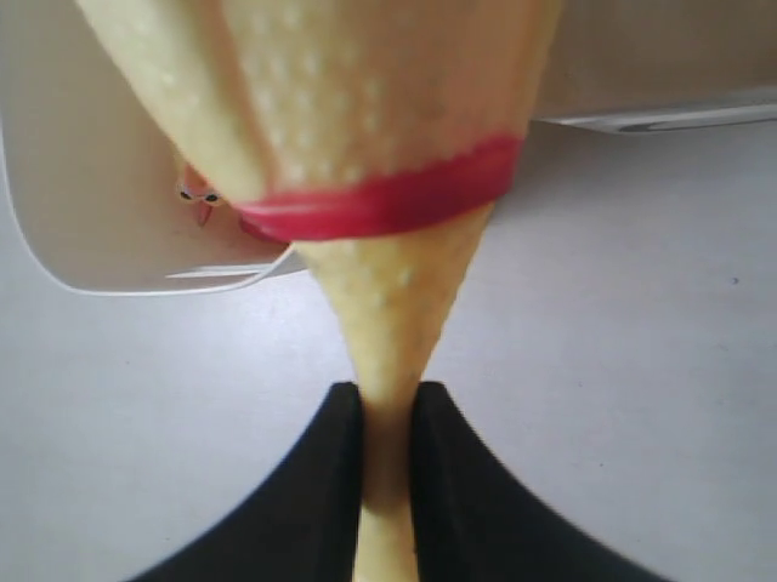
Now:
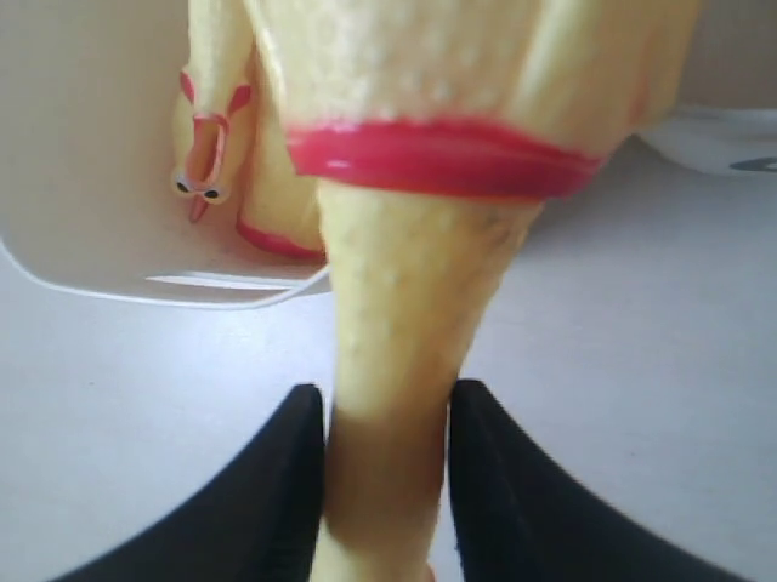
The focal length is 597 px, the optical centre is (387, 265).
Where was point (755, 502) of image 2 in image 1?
[698, 427]
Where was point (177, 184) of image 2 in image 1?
[181, 194]
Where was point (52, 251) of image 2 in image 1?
[81, 262]
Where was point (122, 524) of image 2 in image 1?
[175, 488]
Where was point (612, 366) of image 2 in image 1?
[569, 318]
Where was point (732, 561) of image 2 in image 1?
[682, 480]
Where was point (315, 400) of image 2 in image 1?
on the gripper
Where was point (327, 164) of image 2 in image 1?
moved
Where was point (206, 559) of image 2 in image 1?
on the gripper
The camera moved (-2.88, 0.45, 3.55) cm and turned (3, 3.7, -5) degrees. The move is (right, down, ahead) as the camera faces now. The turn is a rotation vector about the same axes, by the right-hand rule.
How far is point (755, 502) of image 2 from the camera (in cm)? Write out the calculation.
Same point in image 1: (698, 427)
Lens distortion: small
Without the rotation = (698, 427) rotated by (-3, -3.7, 5) degrees = (639, 480)
Disparity in x = 639 - 755 = -116 px
Pixels from centre = 639 - 387 = 252 px
Depth = (focal length * move right - pixels from centre * move ahead) / disparity = (597 * (-2.88) - 252 * 3.55) / (-116) = (-1719.36 - 894.6) / (-116) = -2613.96 / (-116) = 22.5 cm
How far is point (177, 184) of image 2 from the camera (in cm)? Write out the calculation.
Same point in image 1: (181, 194)
Lens distortion: small
Without the rotation = (181, 194) rotated by (-3, -3.7, 5) degrees = (144, 204)
Disparity in x = 144 - 177 = -33 px
Pixels from centre = 144 - 387 = -243 px
Depth = (focal length * move right - pixels from centre * move ahead) / disparity = (597 * (-2.88) - (-243) * 3.55) / (-33) = (-1719.36 - (-862.65)) / (-33) = -856.71 / (-33) = 26.0 cm
